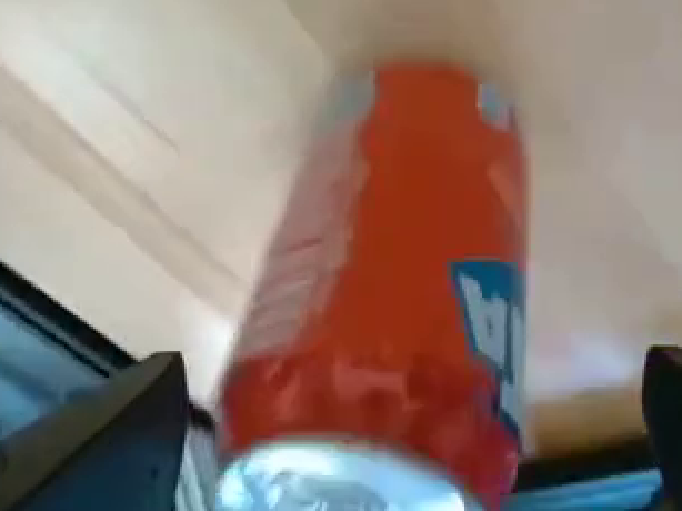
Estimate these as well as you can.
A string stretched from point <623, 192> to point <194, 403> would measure 23.0 cm.
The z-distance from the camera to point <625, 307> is 24.5 cm.
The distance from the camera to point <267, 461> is 11.5 cm.
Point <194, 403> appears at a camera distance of 35.5 cm.
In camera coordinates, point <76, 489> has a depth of 7.0 cm.
